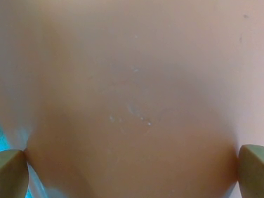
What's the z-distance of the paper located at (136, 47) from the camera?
4 in.

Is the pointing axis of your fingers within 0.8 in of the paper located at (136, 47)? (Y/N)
N.

